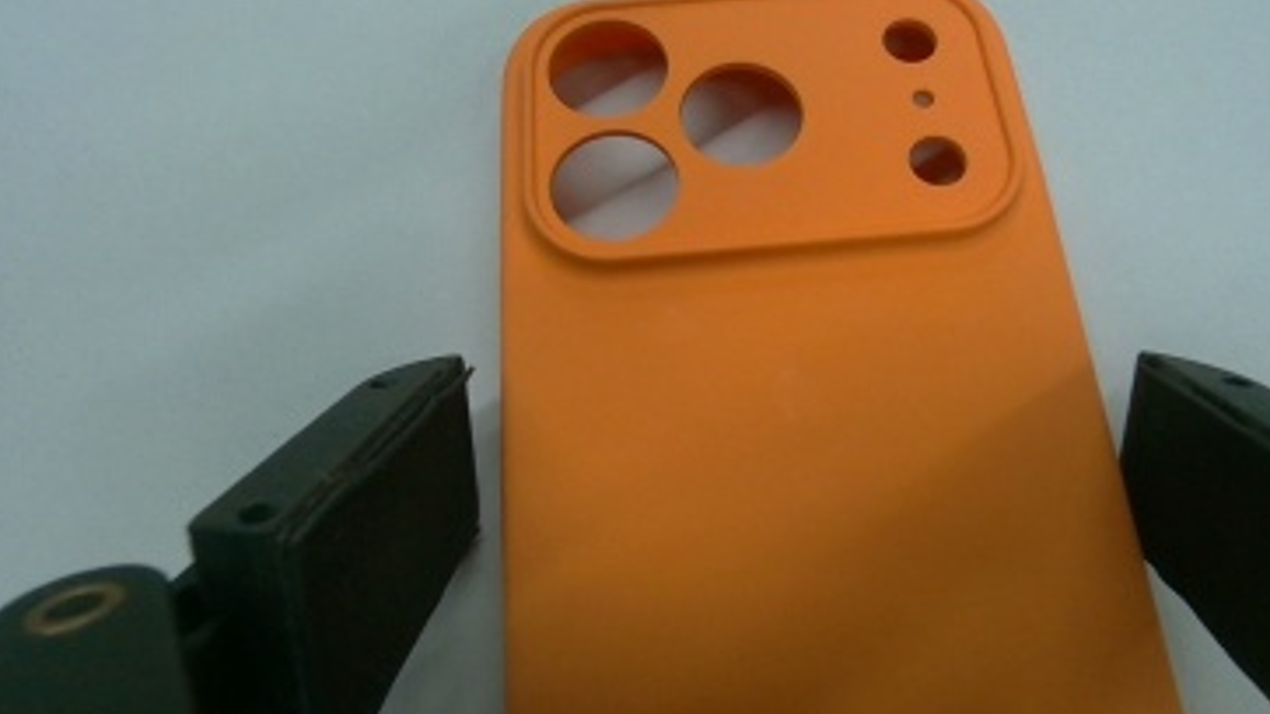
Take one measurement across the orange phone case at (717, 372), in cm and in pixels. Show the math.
Real size ~ 6.8 cm
Opposite edges: (505, 372), (1093, 372)
Size in the image = 1093 - 505 = 588 px
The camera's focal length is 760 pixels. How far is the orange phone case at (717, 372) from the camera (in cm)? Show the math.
Depth = focal length * real size / size in the image = 760 * 6.8 / 588 = 8.8 cm
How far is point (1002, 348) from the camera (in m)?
0.093
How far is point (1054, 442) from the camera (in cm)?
8.5
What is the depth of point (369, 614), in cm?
6.5
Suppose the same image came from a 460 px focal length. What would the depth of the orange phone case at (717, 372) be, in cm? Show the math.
Depth = focal length * real size / size in the image = 460 * 6.8 / 588 = 5.3 cm
